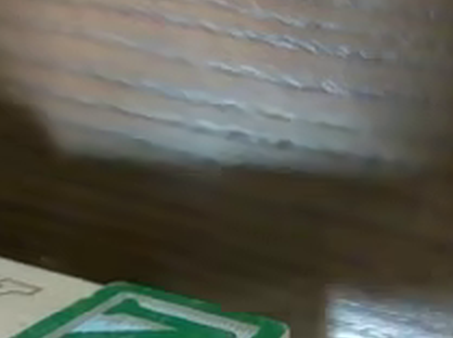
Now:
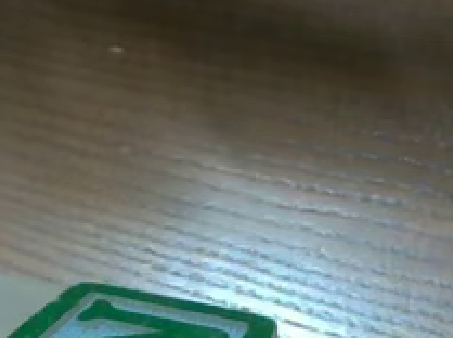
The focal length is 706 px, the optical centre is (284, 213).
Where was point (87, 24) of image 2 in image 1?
out of view
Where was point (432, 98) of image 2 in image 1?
out of view
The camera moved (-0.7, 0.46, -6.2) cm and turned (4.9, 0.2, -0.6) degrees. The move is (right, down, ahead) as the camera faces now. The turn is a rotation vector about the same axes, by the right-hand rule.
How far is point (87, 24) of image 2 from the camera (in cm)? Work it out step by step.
In image 1: out of view, so can't triangulate
Depth by eye ≈ 18.7 cm
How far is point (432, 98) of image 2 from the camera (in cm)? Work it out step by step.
In image 1: out of view, so can't triangulate
Depth by eye ≈ 16.7 cm
